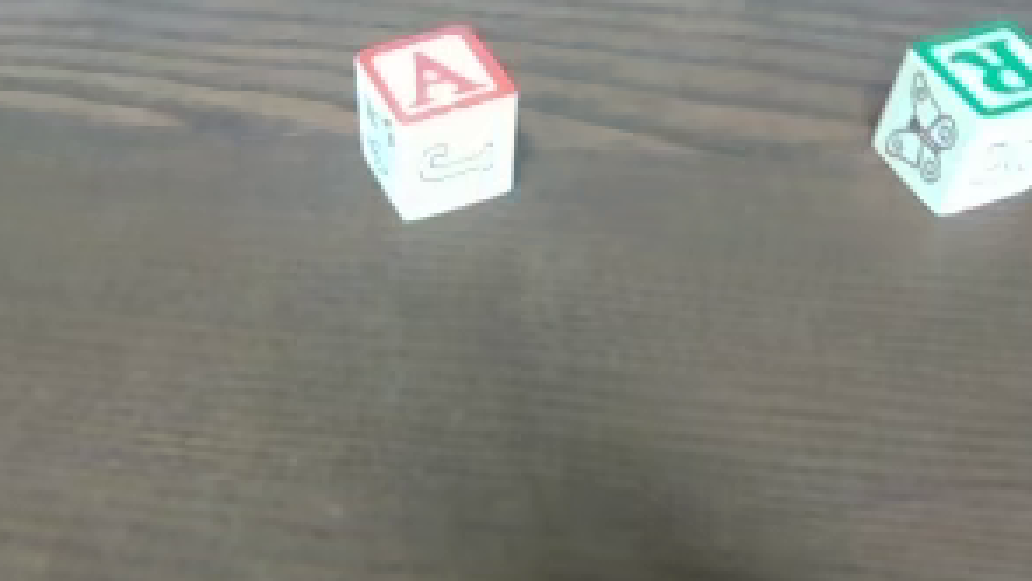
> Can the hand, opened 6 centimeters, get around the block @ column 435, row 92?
yes
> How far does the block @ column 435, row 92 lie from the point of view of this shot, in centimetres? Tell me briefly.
Somewhere near 25.8 centimeters.
